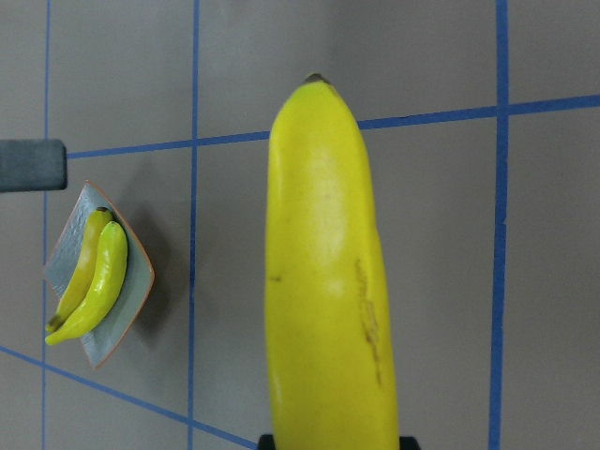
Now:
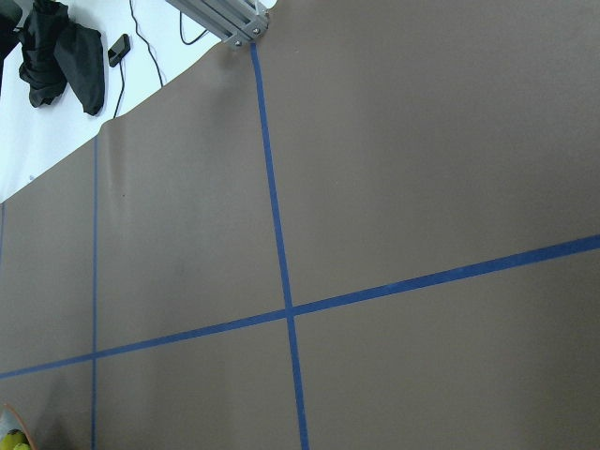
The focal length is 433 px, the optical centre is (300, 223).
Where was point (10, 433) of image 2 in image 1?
[100, 210]
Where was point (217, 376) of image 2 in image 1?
[376, 174]
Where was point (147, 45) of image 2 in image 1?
out of view
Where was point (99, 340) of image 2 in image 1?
[202, 126]
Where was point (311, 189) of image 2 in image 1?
out of view
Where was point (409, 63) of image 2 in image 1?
out of view
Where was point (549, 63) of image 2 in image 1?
out of view
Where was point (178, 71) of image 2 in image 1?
out of view
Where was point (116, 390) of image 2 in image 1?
[226, 181]
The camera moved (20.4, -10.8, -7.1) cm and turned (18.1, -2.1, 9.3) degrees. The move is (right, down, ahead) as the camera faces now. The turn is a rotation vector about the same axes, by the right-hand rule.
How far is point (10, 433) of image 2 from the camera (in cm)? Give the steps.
Match in image 1: (100, 210)
Lens distortion: small
Corrected for the turn = (100, 210) rotated by (-18.1, 2.1, -9.3) degrees = (121, 382)
Shift in x = 121 − 10 = 111 px
Pixels from centre = 121 − 300 = -179 px
Depth = (focal length × move right − pixels from centre × move ahead) / shift = (433 × 20.4 − (-179) × (-7.1)) / 111 = (8833.2 − 1270.9) / 111 = 7562.3 / 111 = 68.1 cm
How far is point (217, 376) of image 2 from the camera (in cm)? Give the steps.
Match in image 1: (376, 174)
Lens distortion: small
Corrected for the turn = (376, 174) rotated by (-18.1, 2.1, -9.3) degrees = (396, 298)
Shift in x = 396 − 217 = 179 px
Pixels from centre = 396 − 300 = 96 px
Depth = (focal length × move right − pixels from centre × move ahead) / shift = (433 × 20.4 − 96 × (-7.1)) / 179 = (8833.2 − (-681.6)) / 179 = 9514.8 / 179 = 53.2 cm
